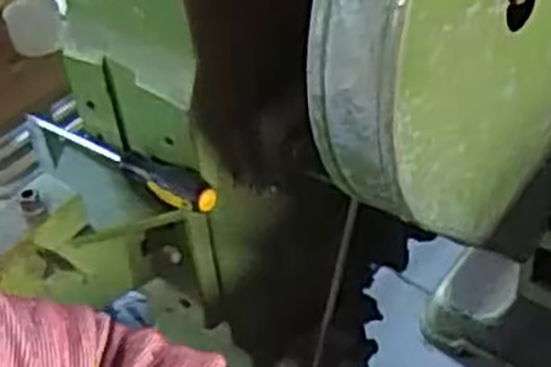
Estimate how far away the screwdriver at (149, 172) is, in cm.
86.5
